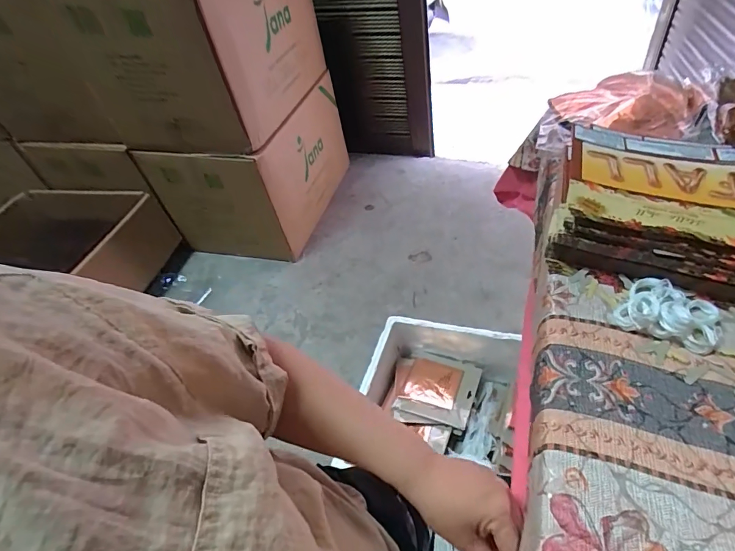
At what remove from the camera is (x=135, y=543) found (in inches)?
6.87

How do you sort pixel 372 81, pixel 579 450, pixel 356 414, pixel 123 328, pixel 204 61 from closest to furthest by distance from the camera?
pixel 123 328
pixel 579 450
pixel 356 414
pixel 204 61
pixel 372 81

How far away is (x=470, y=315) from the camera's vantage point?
1287 mm

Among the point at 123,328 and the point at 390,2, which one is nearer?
the point at 123,328

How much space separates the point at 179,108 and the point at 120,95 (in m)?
0.15

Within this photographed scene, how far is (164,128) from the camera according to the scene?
1246mm

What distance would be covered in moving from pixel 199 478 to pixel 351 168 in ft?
5.52

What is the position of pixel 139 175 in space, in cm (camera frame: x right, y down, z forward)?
(-71.5, -32.1, 142.9)

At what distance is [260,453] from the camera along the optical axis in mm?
242

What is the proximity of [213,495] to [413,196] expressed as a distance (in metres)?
1.49

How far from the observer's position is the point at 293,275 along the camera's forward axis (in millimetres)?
1524

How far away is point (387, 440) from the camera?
0.38m

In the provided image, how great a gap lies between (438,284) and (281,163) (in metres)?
0.68

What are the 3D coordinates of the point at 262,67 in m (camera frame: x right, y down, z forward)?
(-0.283, -0.579, 1.200)

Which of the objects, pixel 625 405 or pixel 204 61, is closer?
pixel 625 405

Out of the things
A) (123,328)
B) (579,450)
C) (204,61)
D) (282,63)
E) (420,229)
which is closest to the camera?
(123,328)

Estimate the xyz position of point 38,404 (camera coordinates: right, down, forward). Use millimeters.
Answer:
(-127, 50, 180)

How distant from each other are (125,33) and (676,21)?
1.51m

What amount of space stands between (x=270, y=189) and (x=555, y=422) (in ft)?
4.69

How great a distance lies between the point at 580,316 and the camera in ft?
1.22

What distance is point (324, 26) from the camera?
1658 mm

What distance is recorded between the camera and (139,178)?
56.89 inches

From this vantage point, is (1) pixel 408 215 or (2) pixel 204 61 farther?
(1) pixel 408 215
